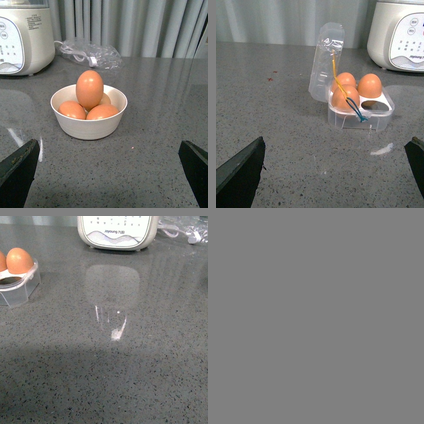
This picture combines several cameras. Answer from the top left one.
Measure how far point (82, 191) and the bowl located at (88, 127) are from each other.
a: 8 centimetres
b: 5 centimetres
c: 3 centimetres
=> a
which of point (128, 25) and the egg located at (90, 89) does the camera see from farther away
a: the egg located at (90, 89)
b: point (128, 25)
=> b
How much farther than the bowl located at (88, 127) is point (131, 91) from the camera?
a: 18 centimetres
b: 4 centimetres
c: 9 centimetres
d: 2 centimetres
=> a
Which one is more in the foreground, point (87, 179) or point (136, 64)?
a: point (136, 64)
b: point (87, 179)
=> b
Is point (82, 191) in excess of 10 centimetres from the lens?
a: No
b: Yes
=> b
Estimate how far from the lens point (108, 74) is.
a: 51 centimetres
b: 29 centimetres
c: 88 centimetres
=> a
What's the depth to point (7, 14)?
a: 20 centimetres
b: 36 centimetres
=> b
